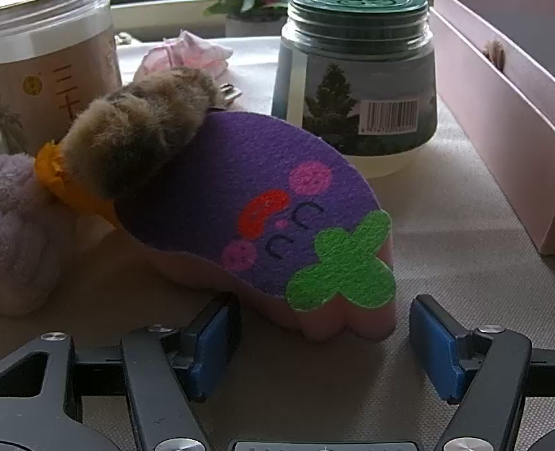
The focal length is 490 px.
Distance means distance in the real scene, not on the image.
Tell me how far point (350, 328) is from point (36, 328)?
0.396 ft

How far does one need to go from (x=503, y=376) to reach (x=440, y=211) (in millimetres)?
148

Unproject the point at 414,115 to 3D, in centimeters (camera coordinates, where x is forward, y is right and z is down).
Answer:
(22.0, 6.4, -5.2)

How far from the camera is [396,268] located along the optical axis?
0.638 ft

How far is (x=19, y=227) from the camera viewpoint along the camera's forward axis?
164 mm

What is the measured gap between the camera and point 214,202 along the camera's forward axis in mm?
177

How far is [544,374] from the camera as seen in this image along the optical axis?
0.09m

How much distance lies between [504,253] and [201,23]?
82.47 inches

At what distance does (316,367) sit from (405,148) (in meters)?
0.12

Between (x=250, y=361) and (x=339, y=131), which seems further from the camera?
(x=339, y=131)

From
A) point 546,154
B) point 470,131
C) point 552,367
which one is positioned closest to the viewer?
point 552,367

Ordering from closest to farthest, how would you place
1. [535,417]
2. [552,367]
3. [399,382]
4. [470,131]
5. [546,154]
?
[552,367], [535,417], [399,382], [546,154], [470,131]

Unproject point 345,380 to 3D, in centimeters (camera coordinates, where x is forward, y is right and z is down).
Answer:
(15.5, 2.2, 5.1)

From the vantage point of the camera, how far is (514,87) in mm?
204

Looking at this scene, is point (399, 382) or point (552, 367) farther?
point (399, 382)

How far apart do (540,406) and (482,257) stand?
8.0cm

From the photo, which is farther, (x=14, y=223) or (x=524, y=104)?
(x=524, y=104)

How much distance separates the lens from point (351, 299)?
0.487 ft

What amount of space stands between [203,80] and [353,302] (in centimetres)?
11.2

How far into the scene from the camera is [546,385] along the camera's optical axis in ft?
0.29

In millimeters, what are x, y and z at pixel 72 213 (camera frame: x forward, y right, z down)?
(188, -84, -4)

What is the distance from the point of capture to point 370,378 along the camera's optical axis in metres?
0.15

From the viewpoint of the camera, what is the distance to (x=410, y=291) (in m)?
0.18
